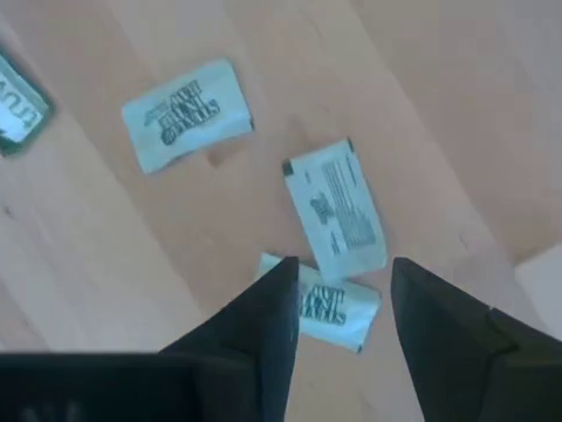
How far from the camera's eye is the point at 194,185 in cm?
18.5

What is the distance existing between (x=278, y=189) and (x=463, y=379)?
4.91 inches

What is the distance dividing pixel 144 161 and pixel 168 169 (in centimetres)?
1.3

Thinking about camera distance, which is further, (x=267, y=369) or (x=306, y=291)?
(x=306, y=291)

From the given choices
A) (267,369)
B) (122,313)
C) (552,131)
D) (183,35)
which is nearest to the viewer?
(267,369)

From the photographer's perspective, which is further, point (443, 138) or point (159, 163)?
point (159, 163)

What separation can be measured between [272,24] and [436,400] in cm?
15.7

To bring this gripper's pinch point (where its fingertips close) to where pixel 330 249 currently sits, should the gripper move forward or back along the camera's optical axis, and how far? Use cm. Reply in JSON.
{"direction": "forward", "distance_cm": 6.5}

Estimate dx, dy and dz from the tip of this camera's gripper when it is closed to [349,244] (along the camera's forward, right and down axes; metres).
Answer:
(0.063, 0.012, -0.003)

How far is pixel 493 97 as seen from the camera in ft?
0.492

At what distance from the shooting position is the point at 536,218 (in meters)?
0.152

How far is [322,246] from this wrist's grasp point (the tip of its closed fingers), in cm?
6.6

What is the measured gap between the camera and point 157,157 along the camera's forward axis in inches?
7.39

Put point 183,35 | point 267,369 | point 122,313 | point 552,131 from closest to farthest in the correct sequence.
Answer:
point 267,369
point 552,131
point 183,35
point 122,313

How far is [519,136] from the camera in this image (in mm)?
150

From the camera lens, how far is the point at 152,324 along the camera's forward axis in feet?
0.656

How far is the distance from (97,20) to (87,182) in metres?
0.078

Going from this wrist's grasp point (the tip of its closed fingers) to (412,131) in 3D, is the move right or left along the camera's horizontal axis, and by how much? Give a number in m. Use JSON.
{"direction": "right", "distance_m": 0.038}

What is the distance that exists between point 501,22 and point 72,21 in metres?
0.195

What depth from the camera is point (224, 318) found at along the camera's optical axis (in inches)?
2.64

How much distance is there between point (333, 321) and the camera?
0.582ft

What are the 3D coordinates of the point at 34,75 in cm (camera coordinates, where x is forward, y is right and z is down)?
(19.7, -12.2, -6.7)

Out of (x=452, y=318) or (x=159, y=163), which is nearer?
(x=452, y=318)

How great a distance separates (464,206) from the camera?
15.8 centimetres

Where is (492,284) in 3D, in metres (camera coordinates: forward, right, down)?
(0.159, 0.093, 0.032)

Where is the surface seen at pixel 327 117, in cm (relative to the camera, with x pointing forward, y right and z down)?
(16.7, 2.1, -4.1)

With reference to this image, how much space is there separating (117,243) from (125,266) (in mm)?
13
